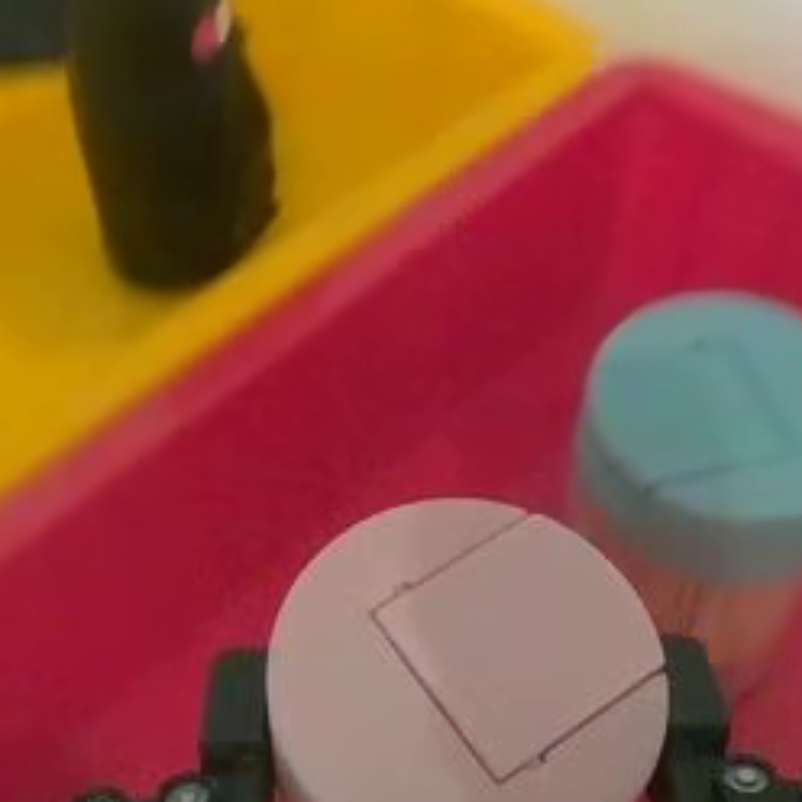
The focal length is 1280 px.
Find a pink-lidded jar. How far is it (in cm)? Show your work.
Position in the image: (467, 664)
Endpoints: (274, 738), (664, 712)
Size in the image = sqrt((664 - 274)^2 + (738 - 712)^2) = 391 px
Physical size ≈ 4.5 cm
Distance = focal length * physical size / size in the image = 1280 * 4.5 / 391 = 14.7 cm
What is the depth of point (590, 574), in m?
0.16
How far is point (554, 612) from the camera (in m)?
0.15
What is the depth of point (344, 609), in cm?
15.3
